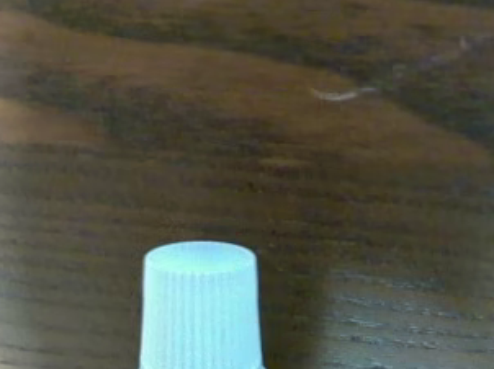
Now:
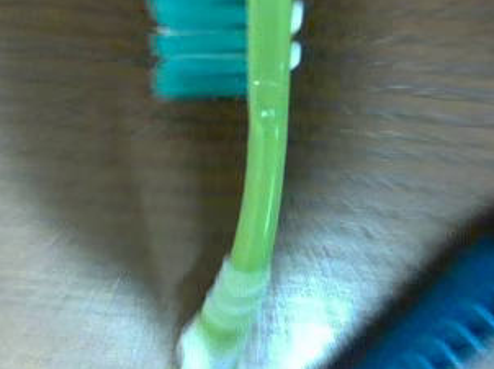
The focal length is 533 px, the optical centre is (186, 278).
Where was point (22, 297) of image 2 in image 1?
out of view
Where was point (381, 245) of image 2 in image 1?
out of view
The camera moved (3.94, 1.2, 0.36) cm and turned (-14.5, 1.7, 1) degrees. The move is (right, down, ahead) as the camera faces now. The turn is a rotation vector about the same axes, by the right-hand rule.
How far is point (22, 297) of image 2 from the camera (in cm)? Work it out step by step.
Same point in image 1: out of view, so can't triangulate
Depth: about 10.8 cm
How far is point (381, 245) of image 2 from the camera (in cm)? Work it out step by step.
Same point in image 1: out of view, so can't triangulate
Depth: about 9.3 cm
